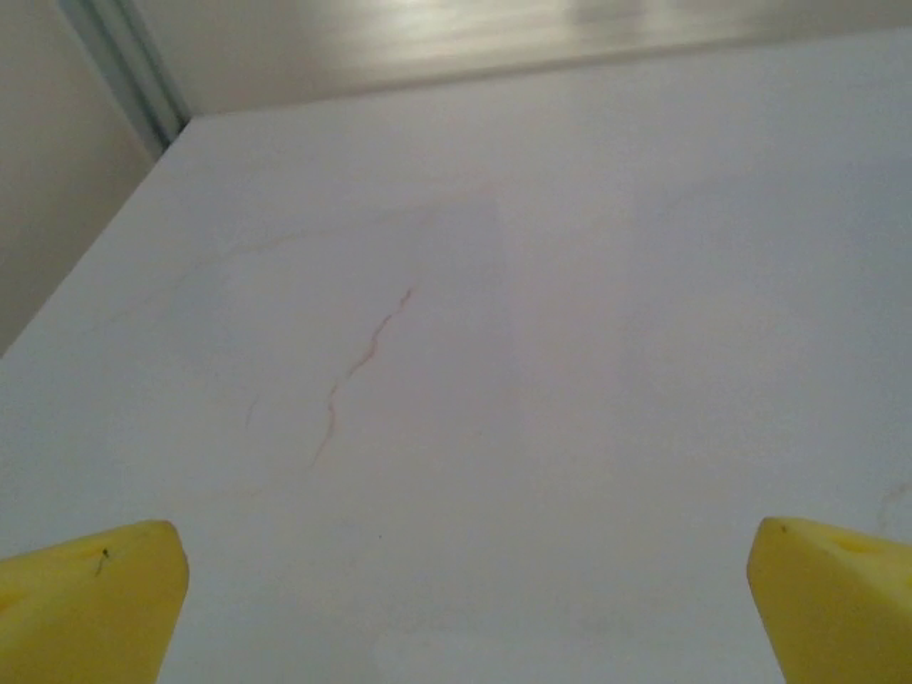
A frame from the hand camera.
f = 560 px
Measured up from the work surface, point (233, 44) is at 3.9 centimeters.
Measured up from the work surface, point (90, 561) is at 10.3 centimeters.
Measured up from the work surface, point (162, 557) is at 9.3 centimeters.
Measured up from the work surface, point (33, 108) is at 5.2 centimeters.
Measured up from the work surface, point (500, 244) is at 0.0 centimeters.
